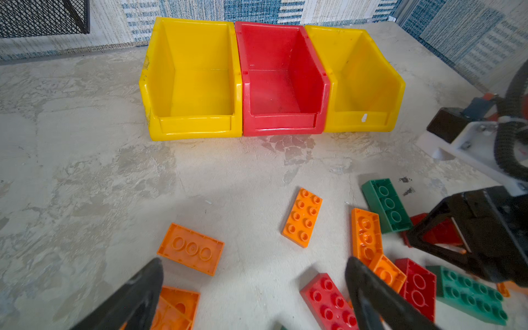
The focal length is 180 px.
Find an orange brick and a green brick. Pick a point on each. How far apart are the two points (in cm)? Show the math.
Orange brick: pixel (297, 230), depth ~ 22.3 cm
Green brick: pixel (380, 194), depth ~ 24.4 cm
Gap in the image plane ~ 12.1 cm
Depth gap = 24.4 - 22.3 = 2.1 cm
Straight-line distance = sqrt(gap in the image plane**2 + depth gap**2) = sqrt(12.1**2 + 2.1**2) = 12.3 cm
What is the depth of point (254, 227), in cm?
22.9
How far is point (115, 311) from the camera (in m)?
0.06
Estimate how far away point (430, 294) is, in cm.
19.5
